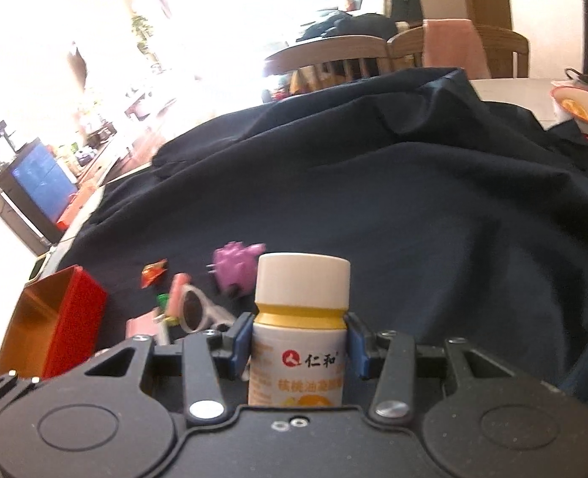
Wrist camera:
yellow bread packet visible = No.
dark blue cloth position in the image = (392, 194)
farther of point (272, 49) and point (504, 21) = Point (272, 49).
camera range to point (54, 282) = 36.7 cm.
